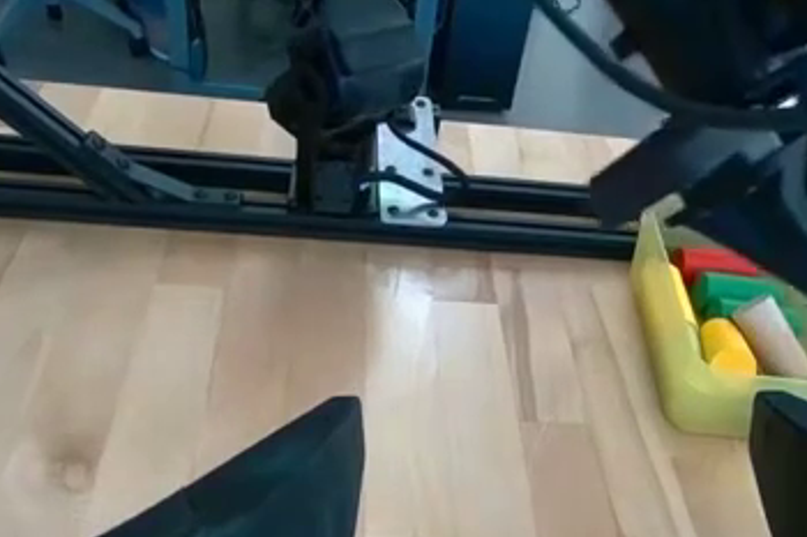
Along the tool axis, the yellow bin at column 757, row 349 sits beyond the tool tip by 373 mm.
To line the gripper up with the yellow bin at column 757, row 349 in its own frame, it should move 182 mm right and 150 mm down.
